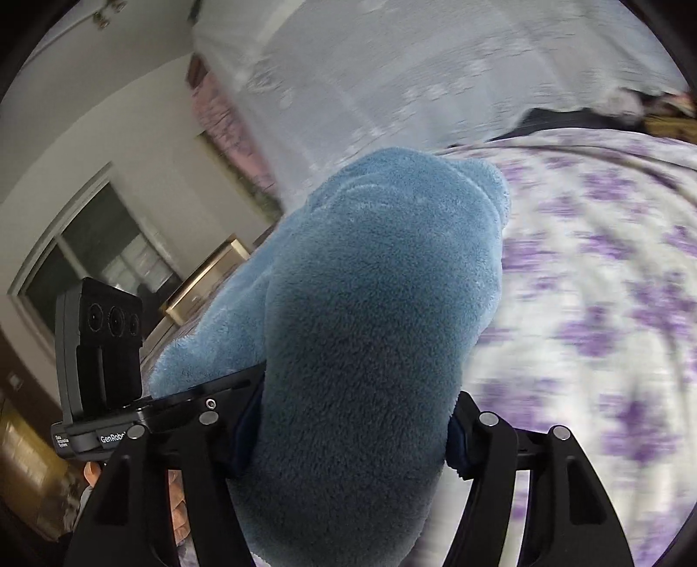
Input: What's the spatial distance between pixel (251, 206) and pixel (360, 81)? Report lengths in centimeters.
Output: That's roughly 122.2 cm.
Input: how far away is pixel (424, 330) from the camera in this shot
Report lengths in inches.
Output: Looks like 3.5 in.
